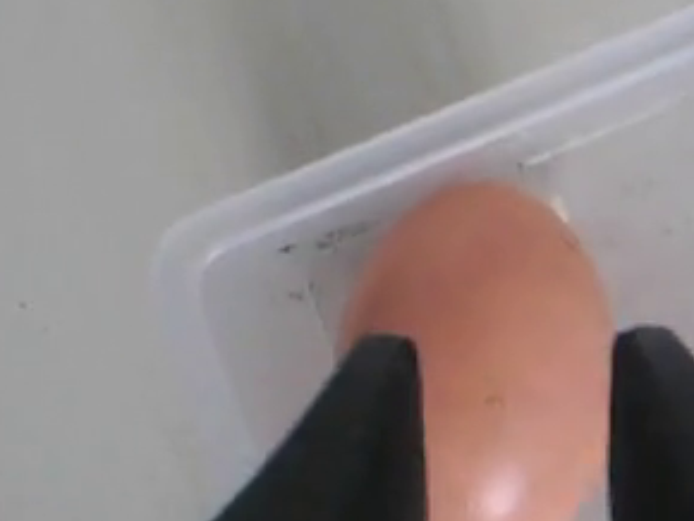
* **depth of the point at (x=314, y=280):** 0.217 m
* **sensor-to-point at (x=106, y=221) distance:** 0.222 m
* **the point at (x=49, y=448) or the point at (x=451, y=307) farther away:** the point at (x=49, y=448)
* **depth reading for the point at (x=221, y=135):** 0.217 m
